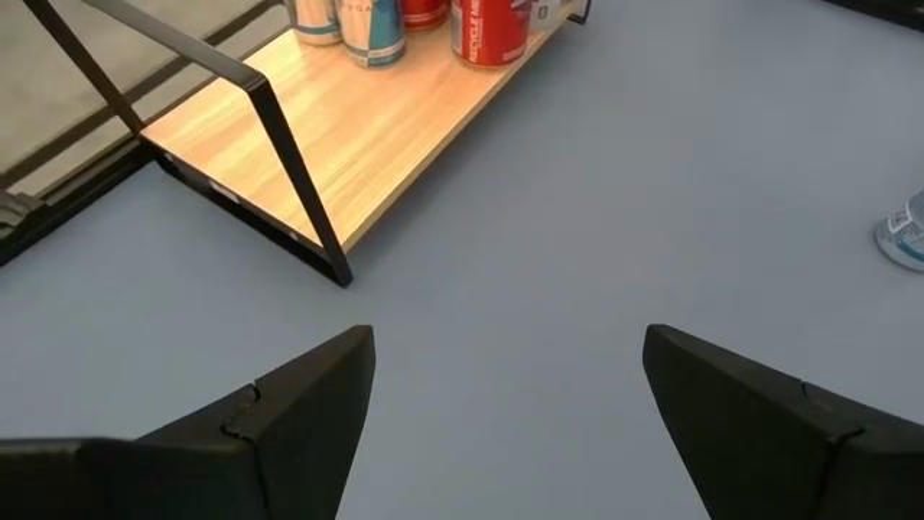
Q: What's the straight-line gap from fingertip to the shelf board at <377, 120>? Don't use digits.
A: twenty-nine centimetres
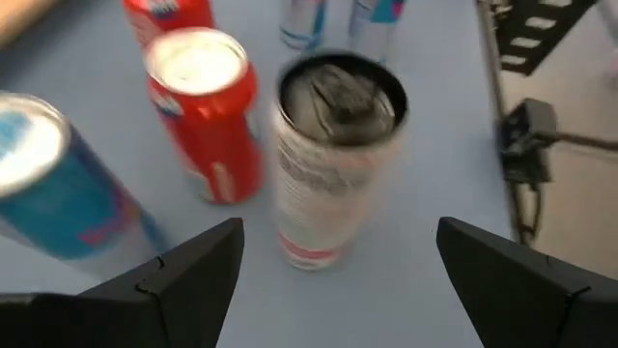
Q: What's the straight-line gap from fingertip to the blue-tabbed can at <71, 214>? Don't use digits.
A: twelve centimetres
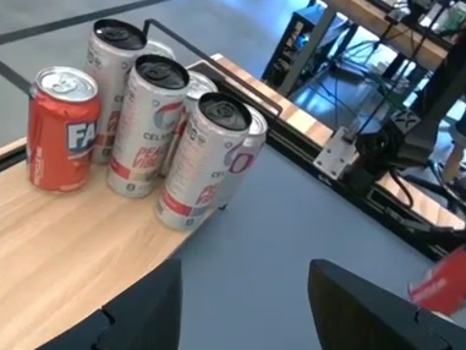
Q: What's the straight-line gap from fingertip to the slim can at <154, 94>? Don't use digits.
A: thirty centimetres
